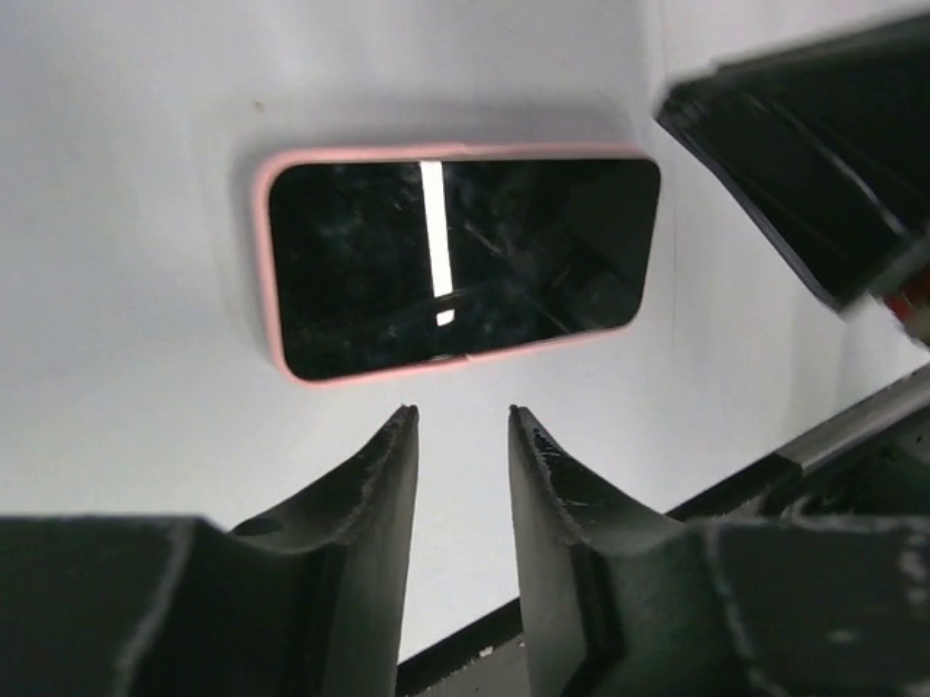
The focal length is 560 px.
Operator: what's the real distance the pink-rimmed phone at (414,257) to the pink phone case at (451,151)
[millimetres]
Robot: 38
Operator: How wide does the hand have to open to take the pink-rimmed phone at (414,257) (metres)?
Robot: 0.077
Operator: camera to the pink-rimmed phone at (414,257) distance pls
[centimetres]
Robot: 18.8
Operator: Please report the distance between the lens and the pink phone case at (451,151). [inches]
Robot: 7.4
